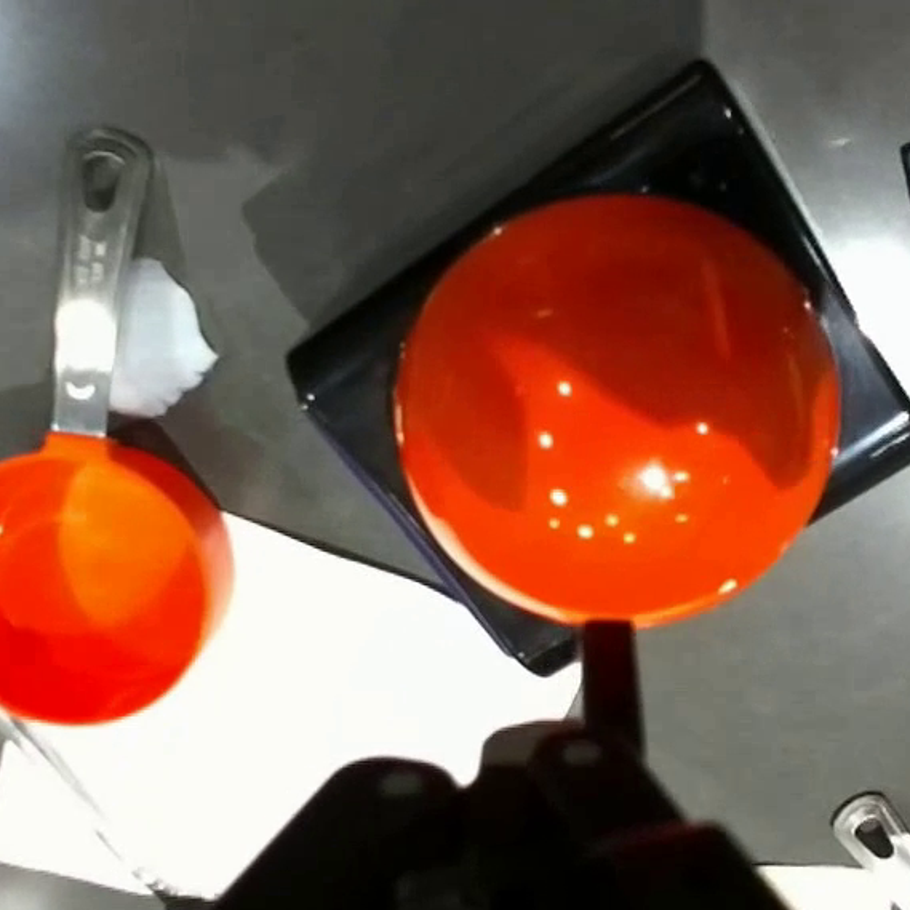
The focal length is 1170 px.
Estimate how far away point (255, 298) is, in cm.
31.4
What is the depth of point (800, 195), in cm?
30.1
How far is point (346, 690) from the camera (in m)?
0.365
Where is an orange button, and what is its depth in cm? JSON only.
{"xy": [619, 410], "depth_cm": 21.0}
